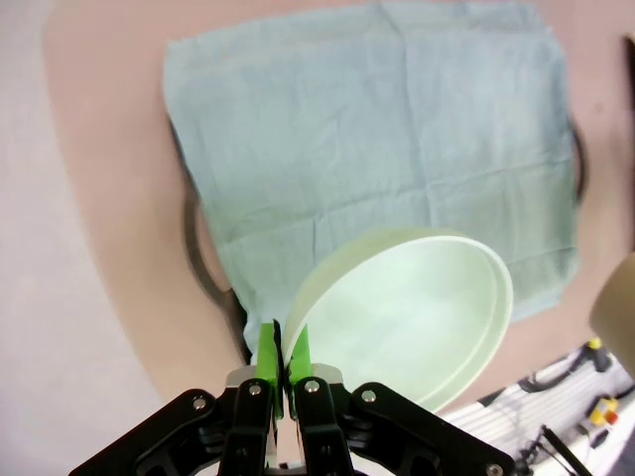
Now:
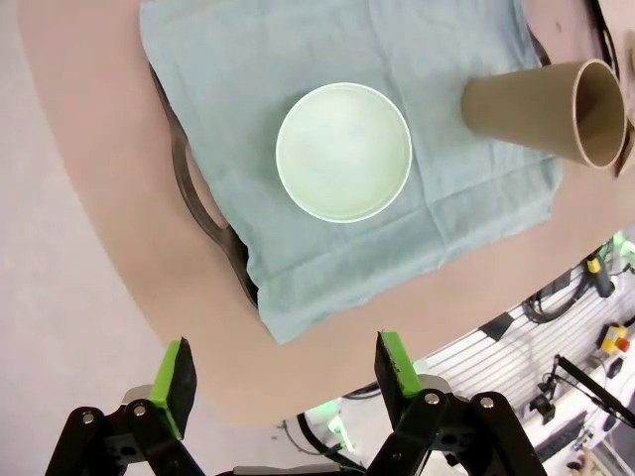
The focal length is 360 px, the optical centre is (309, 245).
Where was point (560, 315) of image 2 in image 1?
[552, 386]
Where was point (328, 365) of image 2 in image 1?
hidden
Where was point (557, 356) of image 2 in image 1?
[542, 427]
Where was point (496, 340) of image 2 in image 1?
[485, 406]
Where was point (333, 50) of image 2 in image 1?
[363, 121]
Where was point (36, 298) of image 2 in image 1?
[37, 287]
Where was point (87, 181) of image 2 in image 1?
[95, 221]
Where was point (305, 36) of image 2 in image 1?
[334, 102]
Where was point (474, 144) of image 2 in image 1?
[493, 230]
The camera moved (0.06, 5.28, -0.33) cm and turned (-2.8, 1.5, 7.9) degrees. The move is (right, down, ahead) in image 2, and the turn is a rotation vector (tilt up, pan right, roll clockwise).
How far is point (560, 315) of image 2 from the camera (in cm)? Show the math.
Same point in image 1: (552, 386)
Lens distortion: too large to triangulate
Depth ~ 69.3 cm
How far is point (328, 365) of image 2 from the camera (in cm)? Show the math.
Same point in image 1: hidden, so can't triangulate
Depth ~ 41.6 cm
